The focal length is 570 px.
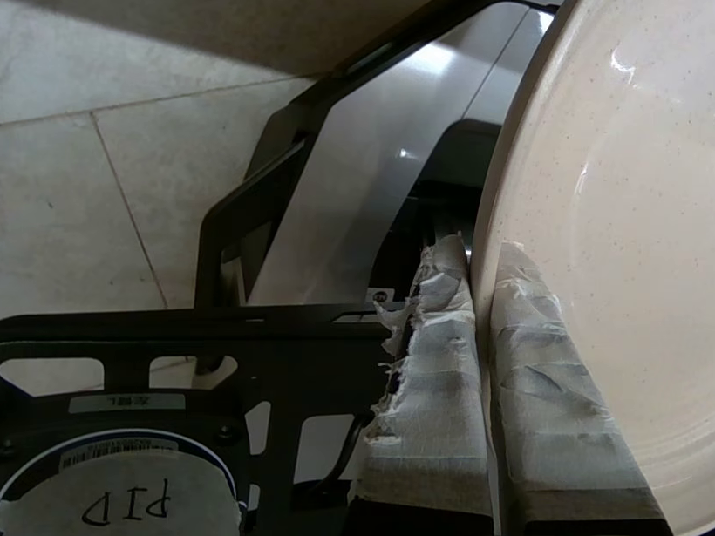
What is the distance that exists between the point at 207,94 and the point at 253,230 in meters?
0.22

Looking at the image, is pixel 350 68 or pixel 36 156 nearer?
pixel 350 68

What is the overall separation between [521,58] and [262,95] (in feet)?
1.04

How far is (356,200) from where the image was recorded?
46.0 centimetres

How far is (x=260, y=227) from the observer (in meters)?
0.50

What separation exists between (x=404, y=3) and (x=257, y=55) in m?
0.17

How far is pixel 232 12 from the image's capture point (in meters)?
0.60

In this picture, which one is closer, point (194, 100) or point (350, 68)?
point (350, 68)

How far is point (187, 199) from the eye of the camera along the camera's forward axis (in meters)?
0.68

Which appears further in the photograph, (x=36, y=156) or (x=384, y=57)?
(x=36, y=156)

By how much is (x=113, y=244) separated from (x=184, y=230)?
7.8 centimetres

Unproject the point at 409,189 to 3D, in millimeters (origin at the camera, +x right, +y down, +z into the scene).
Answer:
(43, -63, 459)

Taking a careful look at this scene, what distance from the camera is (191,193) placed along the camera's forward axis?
26.86 inches

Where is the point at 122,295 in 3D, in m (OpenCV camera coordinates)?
(-0.282, 0.035, 0.722)

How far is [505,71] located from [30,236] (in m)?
0.53

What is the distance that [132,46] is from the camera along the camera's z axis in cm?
59.7

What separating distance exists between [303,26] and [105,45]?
0.637 feet

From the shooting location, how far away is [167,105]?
63.1 centimetres

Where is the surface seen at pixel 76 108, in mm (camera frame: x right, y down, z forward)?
(-280, -159, 611)

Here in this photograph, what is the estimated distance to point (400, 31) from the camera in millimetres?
436

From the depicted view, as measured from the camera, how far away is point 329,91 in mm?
446
